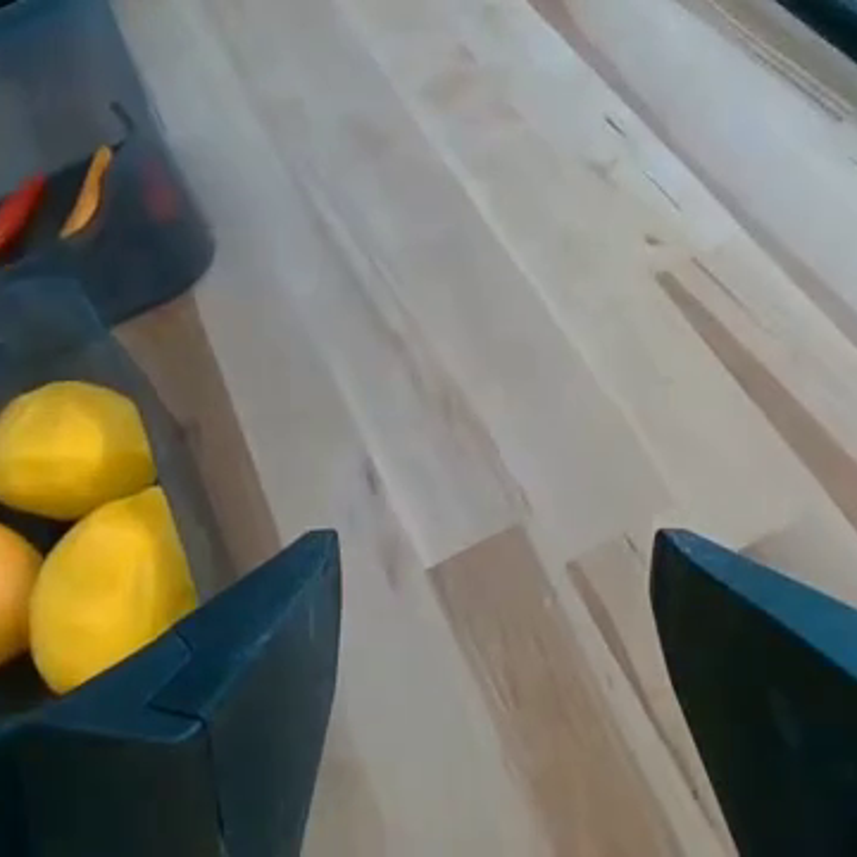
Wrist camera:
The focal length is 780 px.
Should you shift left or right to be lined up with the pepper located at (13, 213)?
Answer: That's left.
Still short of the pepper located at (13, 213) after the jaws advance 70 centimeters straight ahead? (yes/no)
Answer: No.
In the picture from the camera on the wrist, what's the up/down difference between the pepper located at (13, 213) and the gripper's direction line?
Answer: Target offset 2.2 centimeters up.
